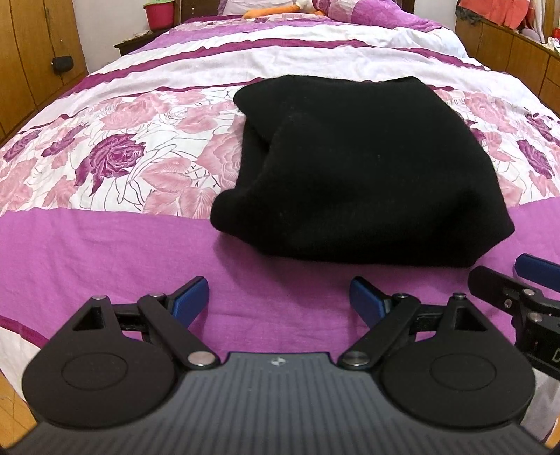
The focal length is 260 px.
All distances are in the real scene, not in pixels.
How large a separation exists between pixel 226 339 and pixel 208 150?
17.4cm

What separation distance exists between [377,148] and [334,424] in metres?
0.154

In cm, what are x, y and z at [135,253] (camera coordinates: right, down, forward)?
(-10.3, 2.4, 16.6)

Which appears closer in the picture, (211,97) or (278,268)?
(278,268)

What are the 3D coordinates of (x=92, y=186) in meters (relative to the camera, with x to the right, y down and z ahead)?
(-0.181, -0.032, 0.205)

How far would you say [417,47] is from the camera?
23.14 inches

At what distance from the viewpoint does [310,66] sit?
389 mm

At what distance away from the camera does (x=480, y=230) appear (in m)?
0.125

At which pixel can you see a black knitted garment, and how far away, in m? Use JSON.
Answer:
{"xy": [364, 168], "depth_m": 0.142}

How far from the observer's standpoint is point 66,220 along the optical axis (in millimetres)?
184

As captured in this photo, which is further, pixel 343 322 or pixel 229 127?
pixel 229 127

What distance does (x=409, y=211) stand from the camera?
0.126 m

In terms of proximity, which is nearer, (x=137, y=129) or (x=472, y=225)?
(x=472, y=225)

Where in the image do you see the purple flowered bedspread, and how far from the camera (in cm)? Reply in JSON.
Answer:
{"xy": [116, 245], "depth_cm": 16.9}

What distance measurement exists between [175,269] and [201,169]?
0.326 feet

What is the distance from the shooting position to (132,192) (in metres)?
0.200

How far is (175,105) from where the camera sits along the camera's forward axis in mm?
320

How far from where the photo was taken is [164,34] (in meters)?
1.115

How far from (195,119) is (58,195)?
0.184 meters
